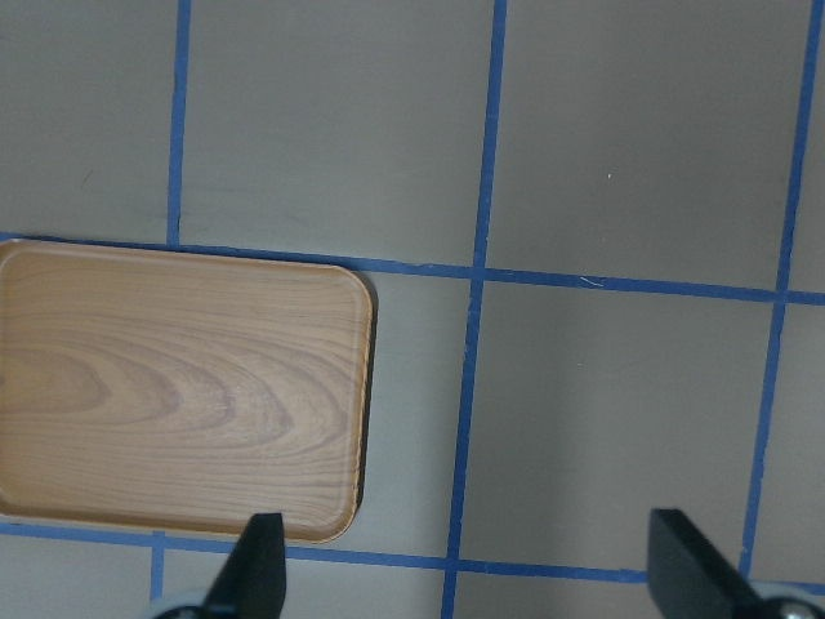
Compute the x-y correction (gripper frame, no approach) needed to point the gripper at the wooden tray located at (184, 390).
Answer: left by 202 mm; down by 42 mm
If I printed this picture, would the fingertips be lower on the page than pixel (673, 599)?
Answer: no
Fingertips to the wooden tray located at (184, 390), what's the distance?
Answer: 380 mm
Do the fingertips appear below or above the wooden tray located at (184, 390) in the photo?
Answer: below
